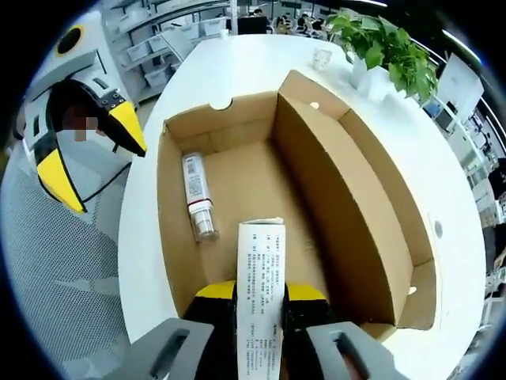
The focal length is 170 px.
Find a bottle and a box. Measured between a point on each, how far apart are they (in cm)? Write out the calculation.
Bottle: pixel (199, 202), depth ≈ 18.2 cm
Box: pixel (297, 162), depth ≈ 20.1 cm
Gap in the image plane ≈ 12.6 cm
Depth gap = 20.1 - 18.2 = 1.9 cm
Total distance = sqrt(gap in the image plane^2 + depth gap^2) = sqrt(12.6^2 + 1.9^2) = 12.7 cm
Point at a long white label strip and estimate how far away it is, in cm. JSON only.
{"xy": [261, 247], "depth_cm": 9.3}
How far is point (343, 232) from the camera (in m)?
0.14
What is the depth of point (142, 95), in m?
1.54
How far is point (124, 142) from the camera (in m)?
0.09
